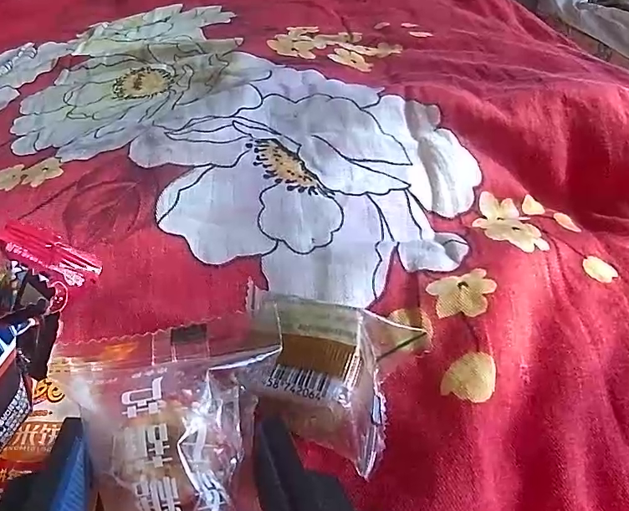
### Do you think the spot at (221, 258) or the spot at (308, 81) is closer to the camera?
the spot at (221, 258)

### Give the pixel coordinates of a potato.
not in the image

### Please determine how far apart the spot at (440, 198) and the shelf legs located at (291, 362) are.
no shelf legs in this image

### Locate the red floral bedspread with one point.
(350, 150)

